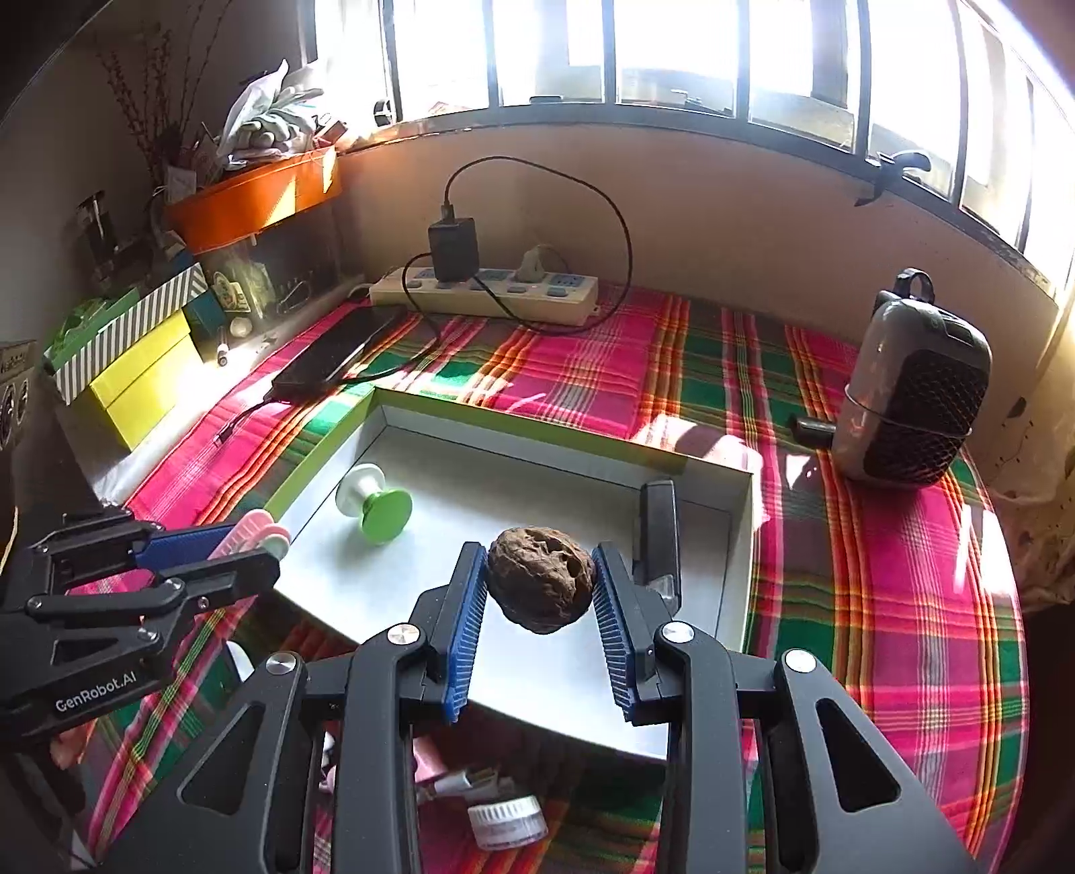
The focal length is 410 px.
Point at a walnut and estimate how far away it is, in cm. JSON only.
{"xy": [543, 575], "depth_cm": 10.0}
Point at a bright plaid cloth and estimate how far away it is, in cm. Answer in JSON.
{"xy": [830, 575], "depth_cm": 18.6}
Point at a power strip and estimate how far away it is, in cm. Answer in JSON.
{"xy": [565, 298], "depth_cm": 37.4}
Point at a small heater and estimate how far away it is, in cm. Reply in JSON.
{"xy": [886, 423], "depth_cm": 18.6}
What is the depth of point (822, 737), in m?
0.043
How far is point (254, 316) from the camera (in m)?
0.440
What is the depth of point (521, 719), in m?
0.123
